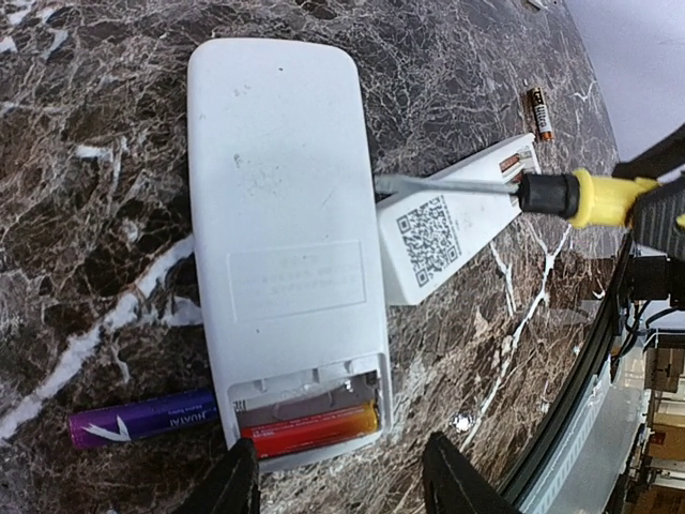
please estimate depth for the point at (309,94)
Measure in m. 0.101 m
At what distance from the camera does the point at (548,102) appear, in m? 0.267 m
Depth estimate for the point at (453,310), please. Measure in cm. 16.7 cm
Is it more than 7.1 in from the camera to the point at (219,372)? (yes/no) no
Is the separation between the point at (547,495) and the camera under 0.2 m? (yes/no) no
